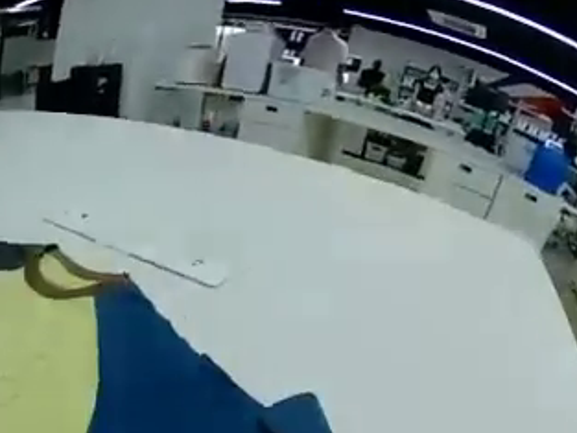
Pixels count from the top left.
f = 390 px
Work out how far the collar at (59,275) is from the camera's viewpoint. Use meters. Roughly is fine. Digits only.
0.35
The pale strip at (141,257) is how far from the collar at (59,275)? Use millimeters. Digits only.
95
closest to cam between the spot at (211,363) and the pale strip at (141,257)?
spot at (211,363)
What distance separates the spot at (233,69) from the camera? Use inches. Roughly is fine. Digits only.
91
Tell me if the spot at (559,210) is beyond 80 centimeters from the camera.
yep
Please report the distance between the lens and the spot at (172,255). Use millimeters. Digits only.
426
